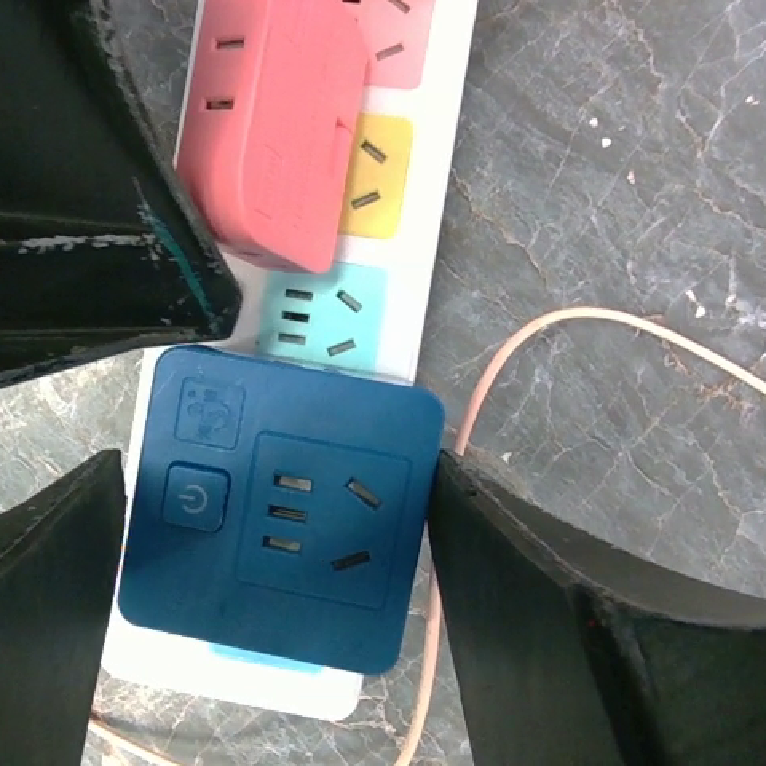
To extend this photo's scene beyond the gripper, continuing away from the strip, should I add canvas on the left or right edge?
left
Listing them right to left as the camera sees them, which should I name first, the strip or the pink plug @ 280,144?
the strip
